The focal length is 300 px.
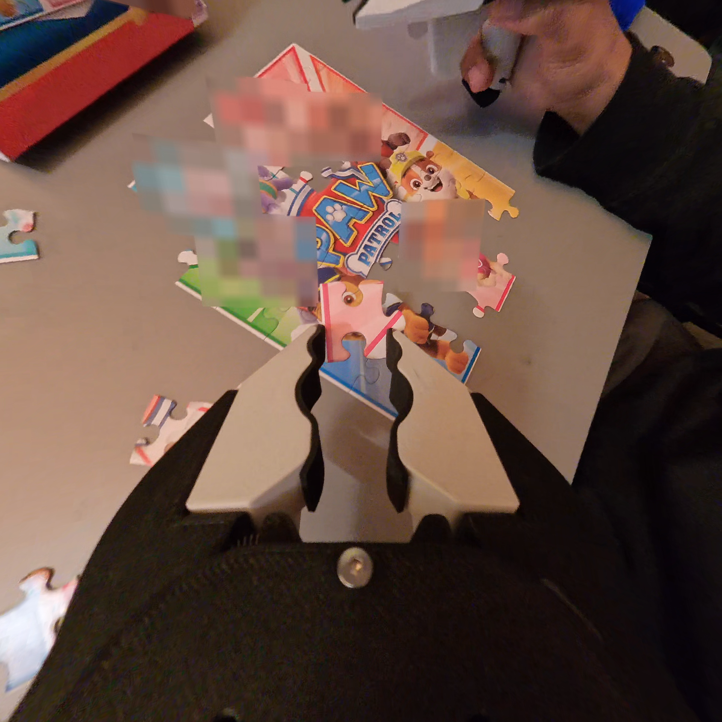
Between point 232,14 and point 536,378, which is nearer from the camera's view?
point 536,378

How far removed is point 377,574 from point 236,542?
0.028 meters

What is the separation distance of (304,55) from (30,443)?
34.3 cm

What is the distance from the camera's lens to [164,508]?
6.2cm

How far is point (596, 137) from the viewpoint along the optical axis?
244 mm

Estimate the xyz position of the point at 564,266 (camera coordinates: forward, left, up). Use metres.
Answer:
(0.258, -0.173, 0.080)

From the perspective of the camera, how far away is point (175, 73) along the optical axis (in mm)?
230

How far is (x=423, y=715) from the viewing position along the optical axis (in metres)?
0.037

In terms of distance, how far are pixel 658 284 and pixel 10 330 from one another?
1.736ft

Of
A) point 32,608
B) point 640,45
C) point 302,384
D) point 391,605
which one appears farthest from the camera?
point 640,45

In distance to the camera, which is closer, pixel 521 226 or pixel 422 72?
pixel 521 226

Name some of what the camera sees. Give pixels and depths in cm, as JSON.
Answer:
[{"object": "partly assembled cartoon jigsaw", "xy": [351, 203], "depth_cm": 23.2}, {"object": "grey table", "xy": [97, 332], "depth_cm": 17.7}]

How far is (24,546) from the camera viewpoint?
147 millimetres

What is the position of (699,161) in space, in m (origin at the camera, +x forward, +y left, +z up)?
(0.237, -0.264, 0.156)

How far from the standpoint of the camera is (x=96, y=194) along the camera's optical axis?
0.196m

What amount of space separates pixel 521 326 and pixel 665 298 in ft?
0.727

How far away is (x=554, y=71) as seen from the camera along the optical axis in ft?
0.693

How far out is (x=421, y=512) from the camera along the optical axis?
73 mm
